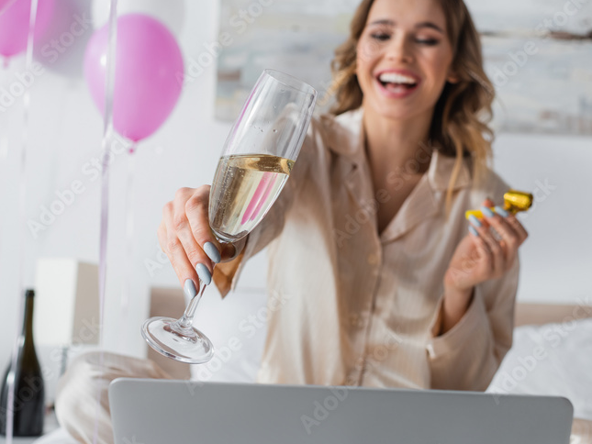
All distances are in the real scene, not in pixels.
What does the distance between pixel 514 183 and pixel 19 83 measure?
1642 millimetres

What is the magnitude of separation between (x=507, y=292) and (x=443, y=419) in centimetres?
87

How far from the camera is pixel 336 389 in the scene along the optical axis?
638 millimetres

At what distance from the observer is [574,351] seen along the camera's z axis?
2.19m

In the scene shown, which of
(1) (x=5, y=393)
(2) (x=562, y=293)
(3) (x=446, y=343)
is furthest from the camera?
(2) (x=562, y=293)

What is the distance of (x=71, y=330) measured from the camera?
6.78 feet

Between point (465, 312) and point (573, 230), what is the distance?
129 cm

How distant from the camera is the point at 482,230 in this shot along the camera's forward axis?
117cm

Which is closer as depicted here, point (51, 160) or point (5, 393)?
point (5, 393)

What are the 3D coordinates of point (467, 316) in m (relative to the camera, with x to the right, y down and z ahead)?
(0.30, 0.16, 1.32)

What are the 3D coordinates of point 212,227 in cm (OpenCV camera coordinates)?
(-8, 1, 72)

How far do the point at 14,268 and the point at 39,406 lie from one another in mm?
643

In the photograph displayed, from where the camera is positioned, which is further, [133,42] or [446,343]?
[133,42]

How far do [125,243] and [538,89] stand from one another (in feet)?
4.70

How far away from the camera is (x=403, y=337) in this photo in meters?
1.38

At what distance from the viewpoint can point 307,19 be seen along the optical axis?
247 cm

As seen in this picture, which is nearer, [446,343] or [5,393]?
[446,343]

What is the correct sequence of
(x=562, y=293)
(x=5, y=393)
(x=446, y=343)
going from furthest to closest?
(x=562, y=293), (x=5, y=393), (x=446, y=343)

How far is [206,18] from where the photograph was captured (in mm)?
2490

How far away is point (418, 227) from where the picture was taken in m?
1.46

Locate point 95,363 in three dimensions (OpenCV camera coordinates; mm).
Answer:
(-309, 219, 1167)

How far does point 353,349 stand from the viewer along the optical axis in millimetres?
1387

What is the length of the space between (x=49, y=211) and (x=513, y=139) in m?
1.53
